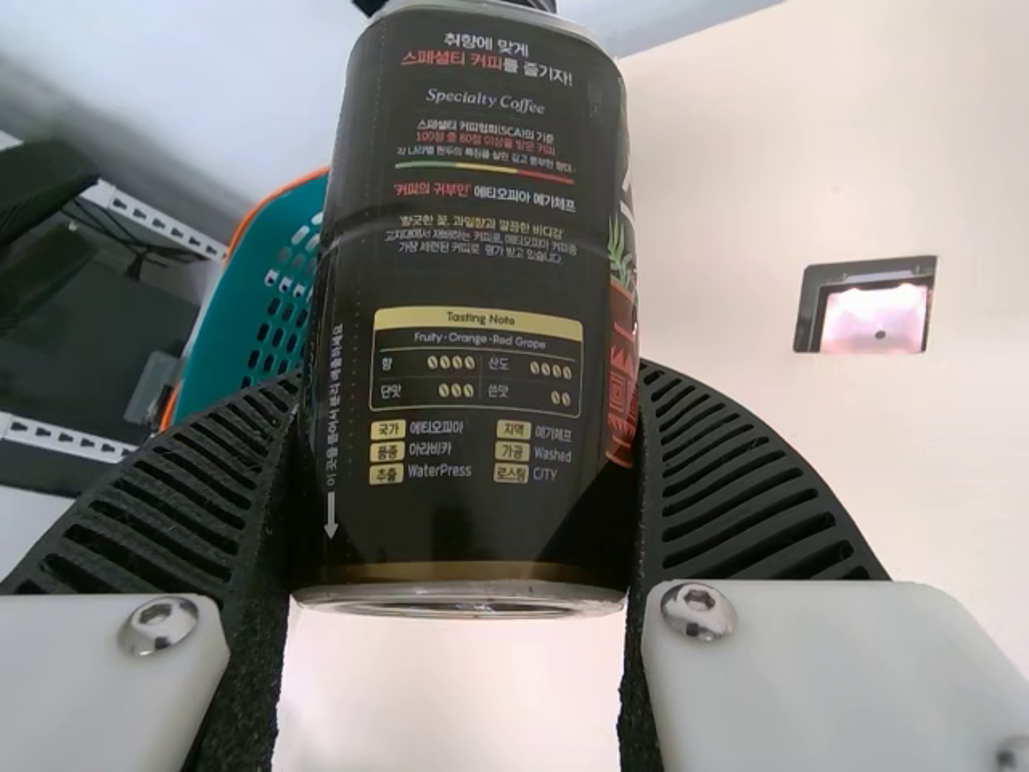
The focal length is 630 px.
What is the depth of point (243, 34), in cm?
69.0
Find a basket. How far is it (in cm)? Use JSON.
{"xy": [251, 333], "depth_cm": 73.5}
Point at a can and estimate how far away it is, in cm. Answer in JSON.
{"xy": [467, 425], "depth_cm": 8.8}
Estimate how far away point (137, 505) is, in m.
0.082
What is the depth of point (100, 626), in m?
0.061
